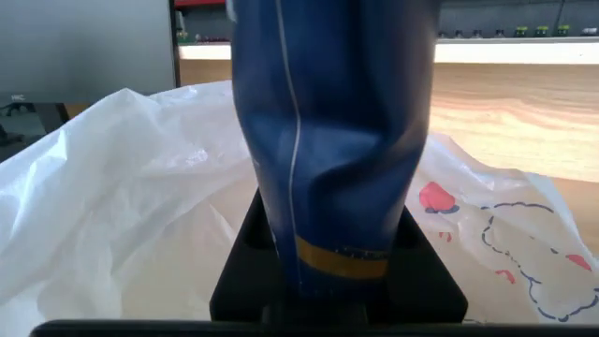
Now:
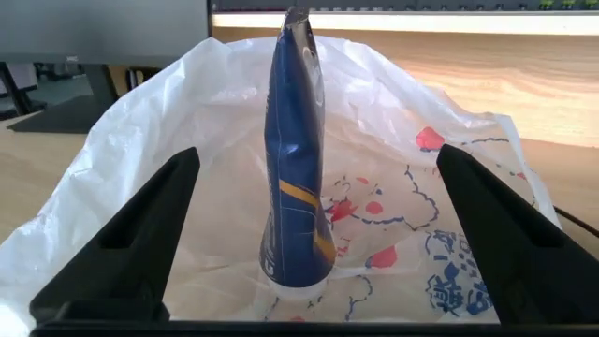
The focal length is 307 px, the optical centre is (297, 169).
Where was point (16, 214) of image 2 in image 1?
out of view
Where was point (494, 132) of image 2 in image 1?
[527, 196]
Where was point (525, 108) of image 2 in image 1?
[530, 141]
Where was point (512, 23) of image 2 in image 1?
[517, 52]
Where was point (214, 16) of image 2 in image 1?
[181, 48]
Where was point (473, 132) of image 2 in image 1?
[497, 194]
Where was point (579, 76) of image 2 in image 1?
[588, 106]
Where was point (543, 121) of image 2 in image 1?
[550, 155]
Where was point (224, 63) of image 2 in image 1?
[152, 121]
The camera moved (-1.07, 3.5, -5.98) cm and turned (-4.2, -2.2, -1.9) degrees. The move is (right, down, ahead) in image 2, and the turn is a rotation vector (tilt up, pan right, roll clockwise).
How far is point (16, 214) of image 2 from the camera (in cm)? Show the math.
Match in image 1: out of view, so can't triangulate
Depth: about 35.3 cm
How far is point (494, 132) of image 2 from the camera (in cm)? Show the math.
Match in image 1: (527, 196)
Lens distortion: small
Corrected for the turn = (527, 196) rotated by (4.2, 2.2, 1.9) degrees = (544, 182)
Parallax in x = 544 - 494 = 50 px
Pixels from centre = 544 - 297 = 247 px
Depth = (focal length * move right - pixels from centre * move ahead) / parallax = (307 * (-1.07) - 247 * (-5.98)) / 50 = (-328.49 - (-1477.06)) / 50 = 1148.57 / 50 = 23.0 cm
